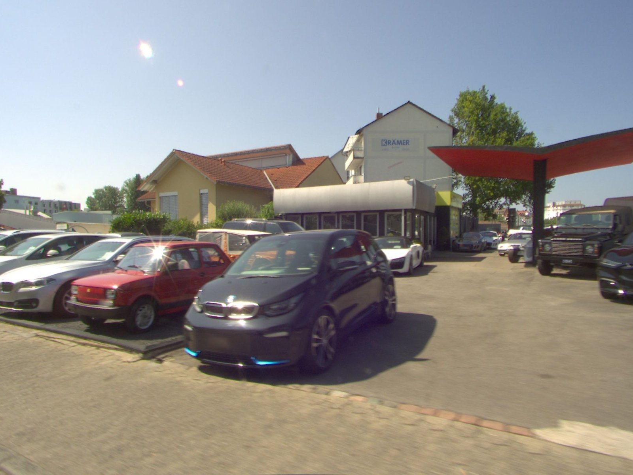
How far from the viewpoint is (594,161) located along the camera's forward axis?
51.6ft

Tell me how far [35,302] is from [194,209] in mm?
19842

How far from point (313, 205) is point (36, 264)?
13.5 m

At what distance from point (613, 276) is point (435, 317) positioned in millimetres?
4148

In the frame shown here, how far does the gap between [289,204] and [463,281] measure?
1105 centimetres

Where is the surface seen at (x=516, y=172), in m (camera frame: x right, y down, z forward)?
(8.86, -2.76, 17.71)

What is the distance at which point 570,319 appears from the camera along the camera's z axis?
6.70m

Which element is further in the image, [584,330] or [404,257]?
[404,257]

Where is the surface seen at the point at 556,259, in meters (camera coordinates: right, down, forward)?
(6.83, 0.60, 11.36)

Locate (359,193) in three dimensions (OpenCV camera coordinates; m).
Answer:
(2.01, -2.03, 18.74)

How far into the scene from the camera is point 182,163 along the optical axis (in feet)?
87.1

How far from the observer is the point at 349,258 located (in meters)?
6.04

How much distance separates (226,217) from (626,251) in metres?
16.4

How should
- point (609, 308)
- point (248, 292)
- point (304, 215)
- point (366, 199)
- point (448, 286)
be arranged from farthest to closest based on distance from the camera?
point (304, 215)
point (366, 199)
point (448, 286)
point (609, 308)
point (248, 292)

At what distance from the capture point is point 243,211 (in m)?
20.2

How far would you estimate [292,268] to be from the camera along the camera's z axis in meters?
6.39

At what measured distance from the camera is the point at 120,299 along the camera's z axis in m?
5.49

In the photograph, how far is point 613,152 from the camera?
1429 centimetres

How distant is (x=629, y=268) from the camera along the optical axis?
793 cm

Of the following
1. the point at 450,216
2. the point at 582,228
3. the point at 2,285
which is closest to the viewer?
the point at 2,285

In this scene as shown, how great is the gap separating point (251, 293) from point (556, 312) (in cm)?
603

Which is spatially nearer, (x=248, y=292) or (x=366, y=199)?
(x=248, y=292)

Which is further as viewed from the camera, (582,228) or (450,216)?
(450,216)
